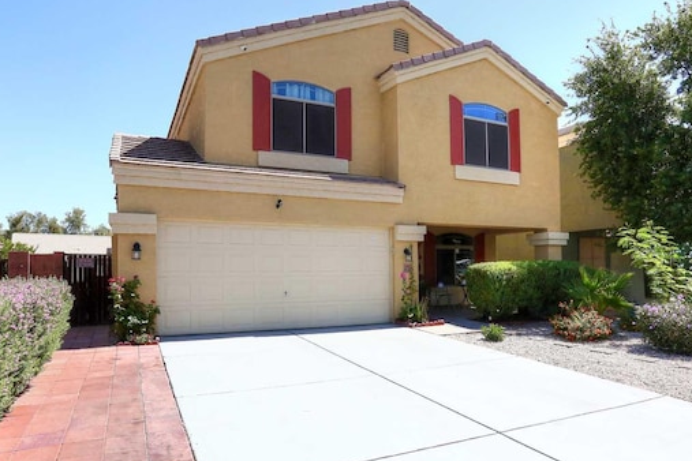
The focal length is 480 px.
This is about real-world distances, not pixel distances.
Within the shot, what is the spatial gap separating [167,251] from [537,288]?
952 cm

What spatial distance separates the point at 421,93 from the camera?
13.3 meters

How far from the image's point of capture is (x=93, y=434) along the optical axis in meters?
4.93

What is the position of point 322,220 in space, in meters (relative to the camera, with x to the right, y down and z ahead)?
(-0.57, -0.26, 11.84)

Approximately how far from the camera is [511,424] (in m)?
5.21

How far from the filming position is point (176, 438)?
4.83 m

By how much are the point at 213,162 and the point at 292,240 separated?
264 cm

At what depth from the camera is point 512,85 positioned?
1485 cm

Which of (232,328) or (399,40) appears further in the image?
(399,40)

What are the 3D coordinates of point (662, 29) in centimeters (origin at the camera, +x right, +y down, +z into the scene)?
(1016, -647, 1530)

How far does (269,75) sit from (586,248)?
49.5 feet

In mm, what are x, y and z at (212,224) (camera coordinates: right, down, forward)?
(-3002, -144, 10840)

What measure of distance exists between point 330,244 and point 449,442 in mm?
7743

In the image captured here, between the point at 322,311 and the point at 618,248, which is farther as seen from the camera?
the point at 618,248

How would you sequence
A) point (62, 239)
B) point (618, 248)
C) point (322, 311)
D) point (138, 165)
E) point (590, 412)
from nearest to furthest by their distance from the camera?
point (590, 412)
point (138, 165)
point (322, 311)
point (618, 248)
point (62, 239)

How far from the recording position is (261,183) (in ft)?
36.3

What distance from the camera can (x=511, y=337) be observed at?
1077cm

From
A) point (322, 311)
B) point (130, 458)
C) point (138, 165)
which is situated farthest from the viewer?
point (322, 311)

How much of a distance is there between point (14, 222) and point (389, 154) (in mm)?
73207

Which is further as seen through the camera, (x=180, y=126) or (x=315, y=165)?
(x=180, y=126)

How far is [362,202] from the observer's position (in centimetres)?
1227

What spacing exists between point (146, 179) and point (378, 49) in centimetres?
768

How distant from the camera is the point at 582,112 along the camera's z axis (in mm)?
16976
